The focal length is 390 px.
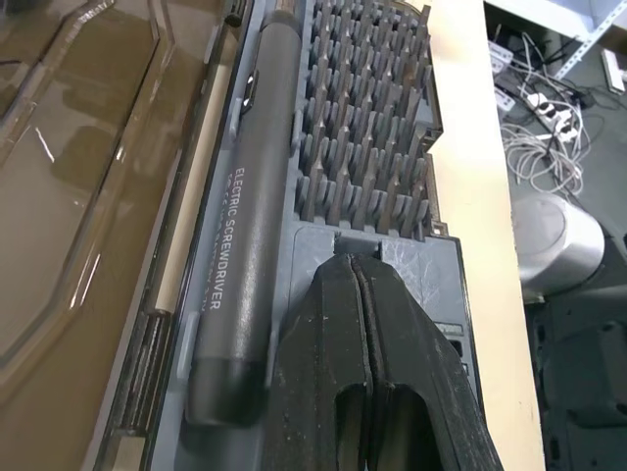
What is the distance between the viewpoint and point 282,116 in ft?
0.388

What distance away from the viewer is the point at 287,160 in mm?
114

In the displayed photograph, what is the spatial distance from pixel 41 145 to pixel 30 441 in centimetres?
8.2

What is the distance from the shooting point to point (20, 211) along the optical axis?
0.105m

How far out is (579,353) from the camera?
9.88 inches

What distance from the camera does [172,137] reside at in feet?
0.423

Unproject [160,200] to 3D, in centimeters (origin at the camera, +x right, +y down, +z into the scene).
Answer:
(-4.6, -1.1, 11.6)

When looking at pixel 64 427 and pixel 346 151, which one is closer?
pixel 64 427

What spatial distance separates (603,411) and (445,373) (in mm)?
237

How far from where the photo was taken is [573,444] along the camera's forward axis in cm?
23.7

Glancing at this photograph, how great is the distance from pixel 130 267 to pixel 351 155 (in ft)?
0.240

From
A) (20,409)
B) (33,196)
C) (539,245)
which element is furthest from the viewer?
(539,245)

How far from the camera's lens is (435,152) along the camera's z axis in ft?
0.509

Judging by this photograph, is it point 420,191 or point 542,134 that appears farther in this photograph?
point 542,134

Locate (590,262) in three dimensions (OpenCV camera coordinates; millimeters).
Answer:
(192, 16, 266)

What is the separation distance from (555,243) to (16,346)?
11.99 inches

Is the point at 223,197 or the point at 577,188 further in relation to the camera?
the point at 577,188

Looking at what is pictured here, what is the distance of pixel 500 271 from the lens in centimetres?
13.6

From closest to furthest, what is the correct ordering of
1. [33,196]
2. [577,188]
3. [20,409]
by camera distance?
[20,409] < [33,196] < [577,188]

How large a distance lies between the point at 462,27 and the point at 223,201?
191 millimetres

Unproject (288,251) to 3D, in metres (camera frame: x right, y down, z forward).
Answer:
(-0.006, 0.003, 0.102)

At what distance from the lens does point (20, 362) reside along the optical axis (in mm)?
89

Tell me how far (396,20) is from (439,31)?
5.0 cm
